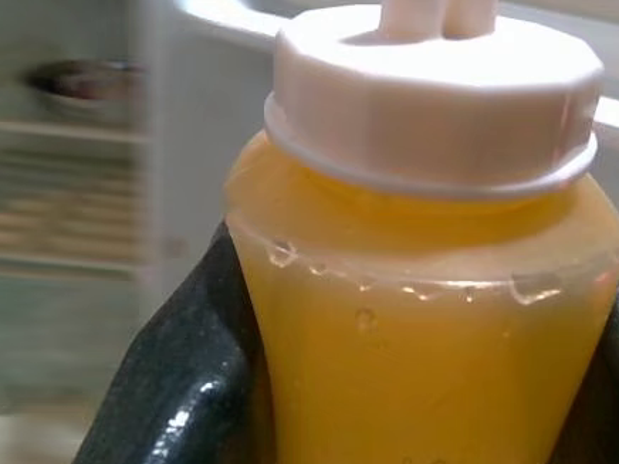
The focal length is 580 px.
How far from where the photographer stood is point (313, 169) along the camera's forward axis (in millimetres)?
60

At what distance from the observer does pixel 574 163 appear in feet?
0.193

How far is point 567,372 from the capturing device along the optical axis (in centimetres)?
6.0

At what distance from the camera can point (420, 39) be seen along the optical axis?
5.9 centimetres

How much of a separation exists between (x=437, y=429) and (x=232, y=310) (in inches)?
0.99

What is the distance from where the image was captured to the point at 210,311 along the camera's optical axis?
0.206ft

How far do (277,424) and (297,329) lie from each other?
15 mm

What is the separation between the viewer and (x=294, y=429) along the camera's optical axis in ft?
0.220

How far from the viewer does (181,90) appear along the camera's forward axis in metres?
0.305

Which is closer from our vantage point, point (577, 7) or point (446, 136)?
point (446, 136)

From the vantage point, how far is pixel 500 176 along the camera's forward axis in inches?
2.22

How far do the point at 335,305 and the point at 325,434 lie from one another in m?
0.017

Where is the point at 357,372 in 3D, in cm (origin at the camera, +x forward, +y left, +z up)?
(5.9, -0.5, -1.4)

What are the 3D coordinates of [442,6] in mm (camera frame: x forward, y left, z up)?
(59, -14, 24)

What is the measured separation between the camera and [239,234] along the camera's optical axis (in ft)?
0.208

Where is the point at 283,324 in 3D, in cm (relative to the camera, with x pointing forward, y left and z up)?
(6.1, 0.3, -1.0)

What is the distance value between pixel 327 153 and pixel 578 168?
1.07 inches

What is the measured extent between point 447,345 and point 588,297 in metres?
0.016

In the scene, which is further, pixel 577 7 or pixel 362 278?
pixel 577 7

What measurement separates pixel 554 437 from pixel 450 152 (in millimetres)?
37
